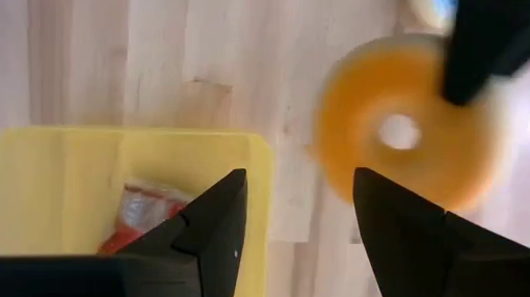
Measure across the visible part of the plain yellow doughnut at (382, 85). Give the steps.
Actual size ≈ 7.2 cm
Edge pixels: (316, 112), (505, 128)
Apparent size = √((505 − 316)² + (128 − 112)²) = 190 px
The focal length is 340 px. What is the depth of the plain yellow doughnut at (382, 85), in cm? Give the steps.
Distance from the camera = focal length × actual size ÷ apparent size = 340 × 7.2 ÷ 190 = 12.9 cm
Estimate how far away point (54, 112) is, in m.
0.279
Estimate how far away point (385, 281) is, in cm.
8.5
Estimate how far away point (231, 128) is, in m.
0.304
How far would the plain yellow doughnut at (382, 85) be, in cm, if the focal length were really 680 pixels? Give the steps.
Distance from the camera = focal length × actual size ÷ apparent size = 680 × 7.2 ÷ 190 = 25.8 cm
